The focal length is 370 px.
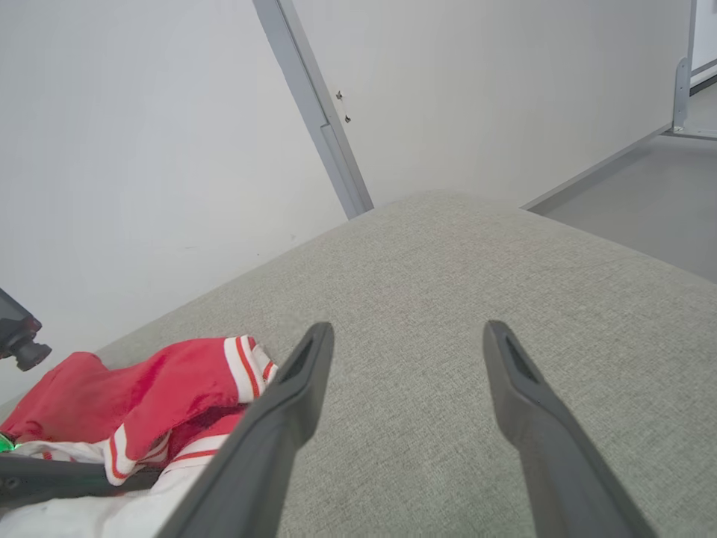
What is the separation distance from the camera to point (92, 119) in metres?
0.511

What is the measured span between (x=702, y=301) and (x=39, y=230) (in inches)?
28.50

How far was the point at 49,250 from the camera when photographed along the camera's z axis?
54.3cm

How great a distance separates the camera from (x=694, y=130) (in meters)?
1.005

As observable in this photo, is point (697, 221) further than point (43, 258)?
Yes

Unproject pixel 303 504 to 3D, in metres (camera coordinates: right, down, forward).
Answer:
(-0.029, 0.124, 0.199)

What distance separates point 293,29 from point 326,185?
0.253 metres

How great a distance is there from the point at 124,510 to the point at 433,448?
158 millimetres

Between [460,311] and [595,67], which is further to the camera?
[595,67]

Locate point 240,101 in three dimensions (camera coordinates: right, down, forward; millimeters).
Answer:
(-175, -250, 572)

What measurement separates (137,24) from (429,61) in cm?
48.8

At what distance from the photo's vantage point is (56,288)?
562mm

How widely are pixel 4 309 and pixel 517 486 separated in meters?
0.298

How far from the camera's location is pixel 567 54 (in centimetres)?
84.4

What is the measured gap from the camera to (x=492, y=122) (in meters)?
0.827

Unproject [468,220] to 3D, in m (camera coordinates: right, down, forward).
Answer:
(0.118, -0.053, 0.390)

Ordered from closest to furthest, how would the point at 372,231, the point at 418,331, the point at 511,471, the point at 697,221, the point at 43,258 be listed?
the point at 511,471 → the point at 418,331 → the point at 372,231 → the point at 43,258 → the point at 697,221

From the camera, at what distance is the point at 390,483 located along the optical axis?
7.58 inches

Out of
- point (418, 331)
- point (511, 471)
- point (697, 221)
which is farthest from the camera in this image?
point (697, 221)

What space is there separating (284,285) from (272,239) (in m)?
0.285

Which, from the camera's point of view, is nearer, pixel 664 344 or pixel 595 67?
pixel 664 344

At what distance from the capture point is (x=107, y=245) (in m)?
0.570

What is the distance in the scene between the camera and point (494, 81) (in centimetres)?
79.3
